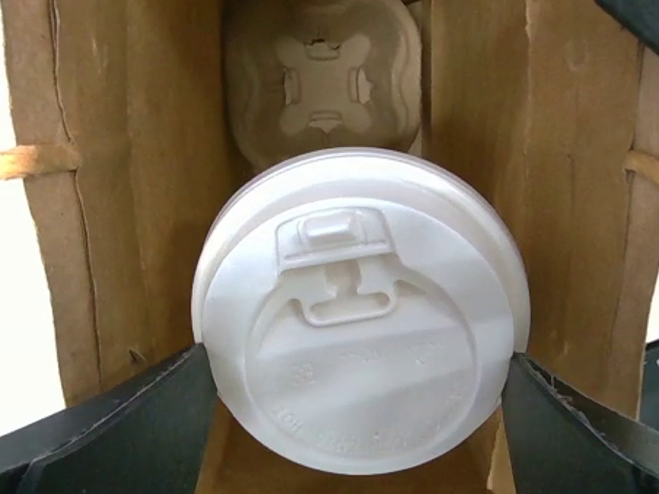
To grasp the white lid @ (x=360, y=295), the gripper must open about 7.8cm.
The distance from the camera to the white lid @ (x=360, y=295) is 12.9cm.
